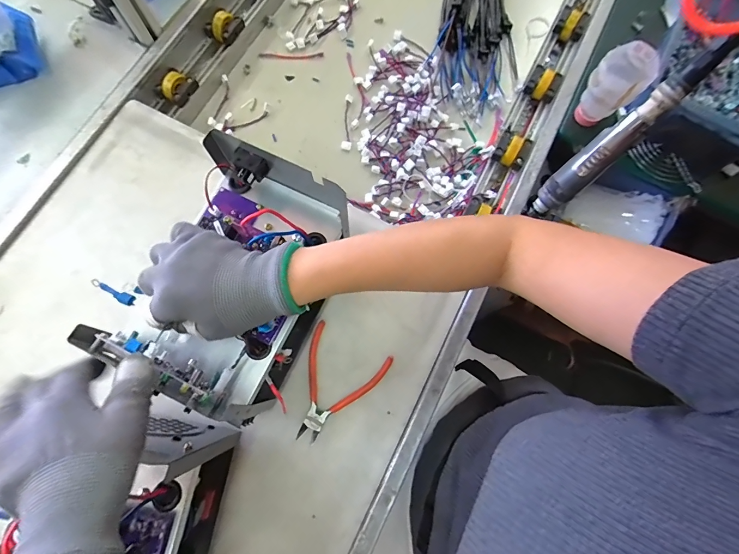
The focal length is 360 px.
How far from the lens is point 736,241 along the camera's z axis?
0.587 metres

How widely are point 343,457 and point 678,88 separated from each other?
21.51 inches

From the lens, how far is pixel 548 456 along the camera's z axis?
23.1 cm

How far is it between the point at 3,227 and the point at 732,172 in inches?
42.06

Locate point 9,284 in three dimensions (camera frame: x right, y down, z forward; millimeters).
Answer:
(-496, 10, 499)

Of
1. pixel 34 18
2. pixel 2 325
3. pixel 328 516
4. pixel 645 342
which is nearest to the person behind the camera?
pixel 645 342

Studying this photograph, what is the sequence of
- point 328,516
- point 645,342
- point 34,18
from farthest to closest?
point 34,18 > point 328,516 > point 645,342

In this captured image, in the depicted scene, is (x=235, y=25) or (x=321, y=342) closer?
(x=321, y=342)

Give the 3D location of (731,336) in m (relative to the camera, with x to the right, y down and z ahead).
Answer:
(0.181, 0.030, 0.181)

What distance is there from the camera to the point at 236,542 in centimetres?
42.5

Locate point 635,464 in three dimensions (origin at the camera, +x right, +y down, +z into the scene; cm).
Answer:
(14.7, 10.4, 20.0)

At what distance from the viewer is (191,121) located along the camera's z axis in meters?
0.622

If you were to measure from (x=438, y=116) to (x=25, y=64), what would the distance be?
2.121 ft

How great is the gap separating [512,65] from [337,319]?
595mm

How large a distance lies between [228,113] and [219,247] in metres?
0.438

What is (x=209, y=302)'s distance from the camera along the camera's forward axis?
287 millimetres

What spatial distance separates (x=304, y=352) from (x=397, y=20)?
66.5cm

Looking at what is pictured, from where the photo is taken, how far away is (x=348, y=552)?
1.397 feet

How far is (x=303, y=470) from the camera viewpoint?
0.448 meters

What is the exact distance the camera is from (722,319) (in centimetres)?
18.6

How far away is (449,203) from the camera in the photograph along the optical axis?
2.070 ft

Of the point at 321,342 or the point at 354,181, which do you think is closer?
the point at 321,342

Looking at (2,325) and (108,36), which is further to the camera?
(108,36)
